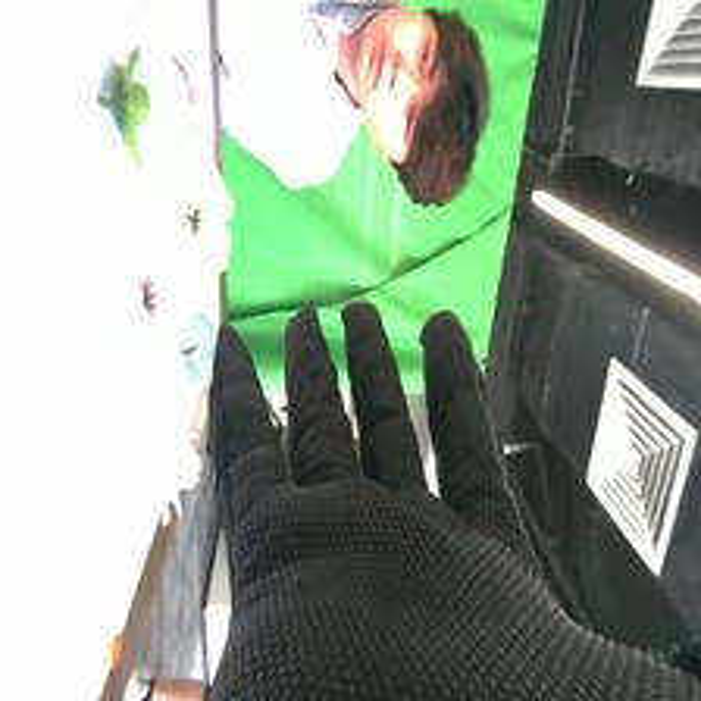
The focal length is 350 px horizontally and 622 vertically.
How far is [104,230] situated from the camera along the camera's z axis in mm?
201

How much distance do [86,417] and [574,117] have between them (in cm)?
214.5

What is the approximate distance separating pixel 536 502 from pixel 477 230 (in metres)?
1.298

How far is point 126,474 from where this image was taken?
0.230 metres

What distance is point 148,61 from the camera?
246mm

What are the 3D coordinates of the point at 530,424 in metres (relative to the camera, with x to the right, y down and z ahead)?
(1.060, 0.260, 2.119)

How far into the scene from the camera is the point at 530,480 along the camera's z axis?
2.159m

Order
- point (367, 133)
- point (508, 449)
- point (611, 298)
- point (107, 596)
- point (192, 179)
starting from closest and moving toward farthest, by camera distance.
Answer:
point (107, 596), point (192, 179), point (367, 133), point (611, 298), point (508, 449)

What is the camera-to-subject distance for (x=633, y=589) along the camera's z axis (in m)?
1.581

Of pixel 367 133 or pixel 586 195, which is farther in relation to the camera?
pixel 586 195

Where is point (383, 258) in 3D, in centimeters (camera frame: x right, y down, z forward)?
(10.1, -17.6, 124.1)

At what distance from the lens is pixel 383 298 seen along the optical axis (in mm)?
1249

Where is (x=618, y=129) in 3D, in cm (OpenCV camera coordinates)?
(118.8, -55.2, 157.7)

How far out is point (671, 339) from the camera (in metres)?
1.409

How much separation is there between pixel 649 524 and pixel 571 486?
409 millimetres

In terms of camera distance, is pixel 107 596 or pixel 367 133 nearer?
pixel 107 596

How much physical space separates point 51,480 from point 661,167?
6.310ft

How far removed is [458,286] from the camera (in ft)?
4.306

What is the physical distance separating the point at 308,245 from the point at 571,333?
1.444 m

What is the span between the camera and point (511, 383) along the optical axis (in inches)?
88.58

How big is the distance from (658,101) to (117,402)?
192.3 cm

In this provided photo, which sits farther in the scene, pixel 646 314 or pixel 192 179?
pixel 646 314

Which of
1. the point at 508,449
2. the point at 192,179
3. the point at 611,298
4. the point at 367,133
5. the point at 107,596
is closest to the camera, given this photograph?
the point at 107,596
